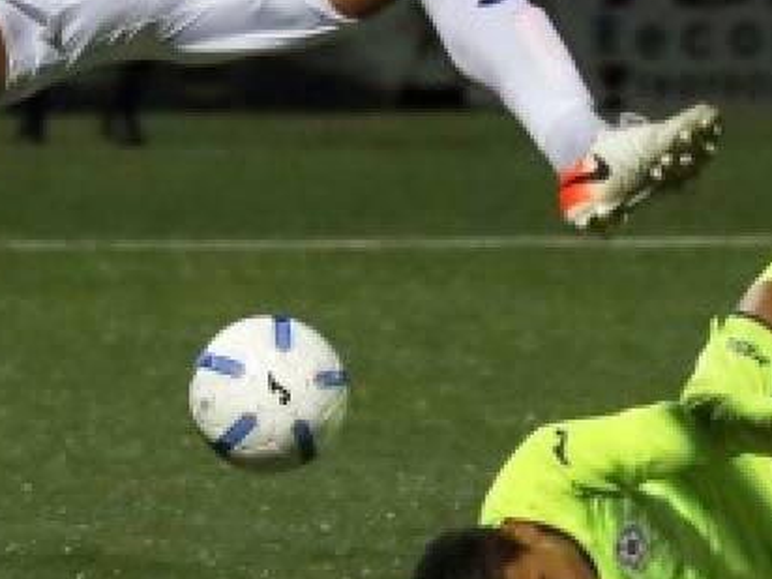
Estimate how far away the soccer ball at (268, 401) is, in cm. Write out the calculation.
Edge pixels: (187, 391), (349, 391)
True size ≈ 31.3 cm
Apparent size = 349 - 187 = 162 px
Focal length ≈ 9920 px
Distance from the camera = focal length · true size / apparent size = 9920 · 31.3 / 162 = 1916.6 cm
